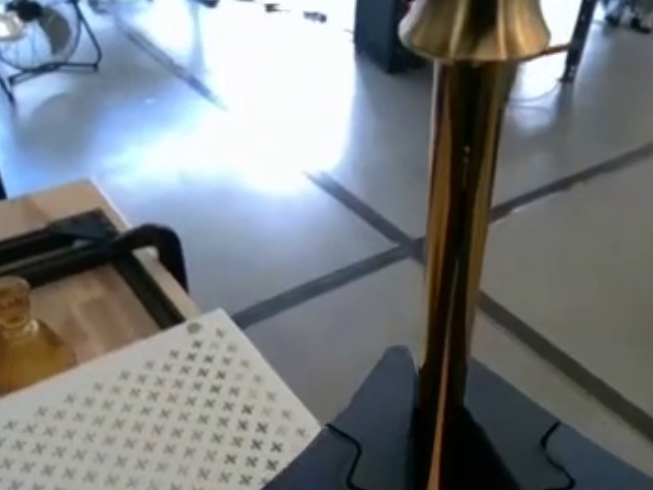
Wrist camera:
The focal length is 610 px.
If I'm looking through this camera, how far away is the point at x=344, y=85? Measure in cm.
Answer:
349.8
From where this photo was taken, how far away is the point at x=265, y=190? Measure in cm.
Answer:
254.7
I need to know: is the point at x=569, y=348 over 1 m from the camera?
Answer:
Yep.
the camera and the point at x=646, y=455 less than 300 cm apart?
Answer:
Yep.
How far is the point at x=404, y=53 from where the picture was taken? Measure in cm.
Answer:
362.7
